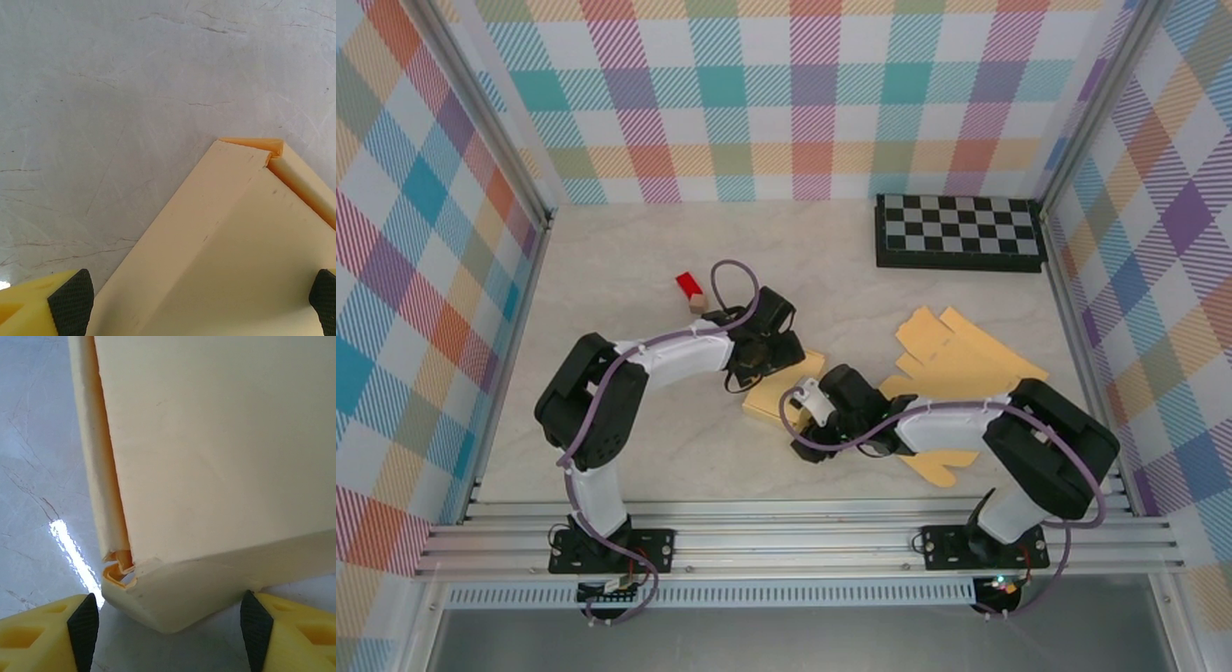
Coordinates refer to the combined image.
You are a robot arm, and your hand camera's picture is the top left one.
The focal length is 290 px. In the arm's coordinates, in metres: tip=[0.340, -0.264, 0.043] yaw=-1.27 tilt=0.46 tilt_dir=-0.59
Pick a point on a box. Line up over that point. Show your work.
Box: at (248, 248)
Spot straight below the gripper: (202, 284)
Gap right in the picture ≈ 0.008 m
Gap up in the picture ≈ 0.018 m
Picture right, in the arm's axes = (cos(yaw), sin(yaw)) = (cos(-1.27), sin(-1.27)) = (0.296, -0.955)
Picture up, in the arm's axes = (-sin(yaw), cos(yaw)) = (0.955, 0.296)
Move = gap right × picture right + gap up × picture up = 0.008 × (0.296, -0.955) + 0.018 × (0.955, 0.296) = (0.020, -0.002) m
Goal = tip + move = (0.340, -0.264) + (0.020, -0.002) = (0.360, -0.266) m
Distance to move = √(0.020² + (-0.002)²) = 0.02010 m
Lined up to begin with (within 0.02 m)? 0.02010 ≥ 0.02, so no
